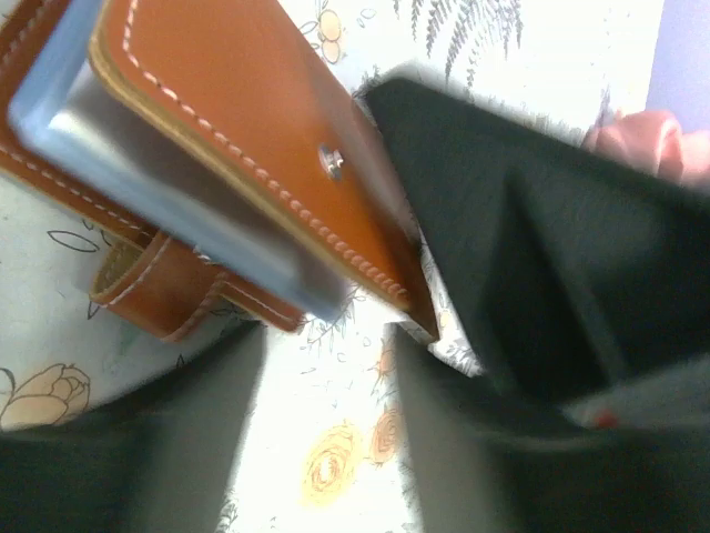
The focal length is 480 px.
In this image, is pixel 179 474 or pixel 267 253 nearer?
pixel 179 474

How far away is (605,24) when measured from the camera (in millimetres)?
396

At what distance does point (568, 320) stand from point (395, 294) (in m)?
0.038

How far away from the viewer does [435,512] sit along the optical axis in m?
0.089

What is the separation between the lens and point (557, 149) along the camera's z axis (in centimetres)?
10.2

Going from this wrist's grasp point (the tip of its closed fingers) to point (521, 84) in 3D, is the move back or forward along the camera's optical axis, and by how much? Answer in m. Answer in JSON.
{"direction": "forward", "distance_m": 0.136}

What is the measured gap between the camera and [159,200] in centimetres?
8.1

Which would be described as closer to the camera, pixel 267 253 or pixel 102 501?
pixel 102 501

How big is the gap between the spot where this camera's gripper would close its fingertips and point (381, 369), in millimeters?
72

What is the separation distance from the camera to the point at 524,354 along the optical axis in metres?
0.107

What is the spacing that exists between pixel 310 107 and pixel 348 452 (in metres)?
0.151

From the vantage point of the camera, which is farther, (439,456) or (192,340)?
(192,340)

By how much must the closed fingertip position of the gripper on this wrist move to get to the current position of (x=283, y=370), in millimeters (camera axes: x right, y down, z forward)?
(-14, 15, 15)

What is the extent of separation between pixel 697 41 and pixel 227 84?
68.4 centimetres

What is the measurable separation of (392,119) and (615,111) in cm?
44.8

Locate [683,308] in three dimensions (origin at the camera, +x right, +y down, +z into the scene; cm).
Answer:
(6.9, 0.9, 10.3)

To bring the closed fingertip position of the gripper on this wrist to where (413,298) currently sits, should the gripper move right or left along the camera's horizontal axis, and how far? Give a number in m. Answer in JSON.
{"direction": "right", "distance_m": 0.025}

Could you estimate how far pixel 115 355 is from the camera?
0.378 ft

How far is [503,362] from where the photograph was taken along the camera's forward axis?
0.349 ft

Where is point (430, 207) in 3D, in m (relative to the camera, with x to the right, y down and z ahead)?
(0.016, -0.013, 0.105)

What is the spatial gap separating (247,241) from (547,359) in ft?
0.228

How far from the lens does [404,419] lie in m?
0.121

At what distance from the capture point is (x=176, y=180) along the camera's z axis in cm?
8.3

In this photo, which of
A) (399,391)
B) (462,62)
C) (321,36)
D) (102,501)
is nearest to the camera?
(102,501)

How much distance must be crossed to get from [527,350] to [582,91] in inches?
13.28

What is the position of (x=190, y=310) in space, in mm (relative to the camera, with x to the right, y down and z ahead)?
(-39, 10, 110)

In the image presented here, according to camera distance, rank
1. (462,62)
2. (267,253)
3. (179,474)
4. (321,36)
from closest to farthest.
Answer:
(179,474) → (267,253) → (321,36) → (462,62)
